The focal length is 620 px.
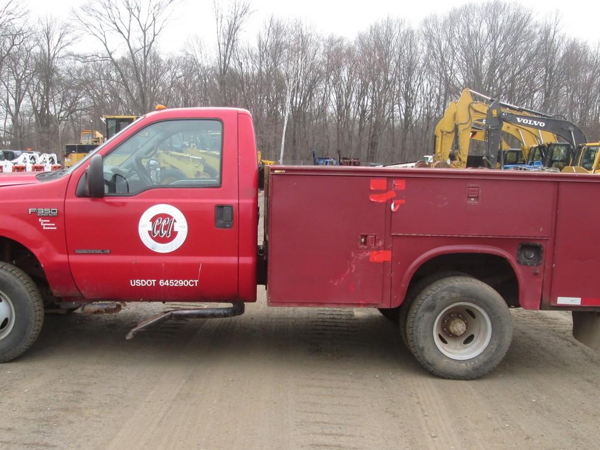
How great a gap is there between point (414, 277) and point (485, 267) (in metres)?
0.66

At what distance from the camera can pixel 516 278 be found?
18.1 feet

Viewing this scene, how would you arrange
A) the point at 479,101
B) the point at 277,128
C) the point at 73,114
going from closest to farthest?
1. the point at 479,101
2. the point at 277,128
3. the point at 73,114

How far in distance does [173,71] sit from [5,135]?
25.2 meters

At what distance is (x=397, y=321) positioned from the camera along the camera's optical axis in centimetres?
711

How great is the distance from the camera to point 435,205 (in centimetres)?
528

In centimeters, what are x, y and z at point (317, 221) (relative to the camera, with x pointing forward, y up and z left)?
(532, 3, -15)

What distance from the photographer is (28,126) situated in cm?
6602

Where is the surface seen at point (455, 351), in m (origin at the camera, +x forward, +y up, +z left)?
(5.48, -1.11, -1.36)

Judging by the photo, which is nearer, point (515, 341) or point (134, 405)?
point (134, 405)

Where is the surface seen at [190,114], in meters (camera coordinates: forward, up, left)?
(5.53, 0.98, 0.97)

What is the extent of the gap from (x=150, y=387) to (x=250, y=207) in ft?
5.63

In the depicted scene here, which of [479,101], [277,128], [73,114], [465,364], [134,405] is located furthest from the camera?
[73,114]

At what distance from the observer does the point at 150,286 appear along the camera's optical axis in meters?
5.39

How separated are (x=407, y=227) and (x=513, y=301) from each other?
4.75 ft

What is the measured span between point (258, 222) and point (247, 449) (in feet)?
7.18

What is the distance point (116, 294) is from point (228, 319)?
6.88ft

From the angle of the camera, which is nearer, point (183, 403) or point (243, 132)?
point (183, 403)

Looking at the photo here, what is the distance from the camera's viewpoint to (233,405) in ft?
15.2

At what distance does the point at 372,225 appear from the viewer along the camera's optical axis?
531 cm

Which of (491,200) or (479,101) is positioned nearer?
(491,200)

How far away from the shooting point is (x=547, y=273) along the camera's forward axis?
213 inches

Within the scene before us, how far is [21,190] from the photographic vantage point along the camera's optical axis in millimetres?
5359
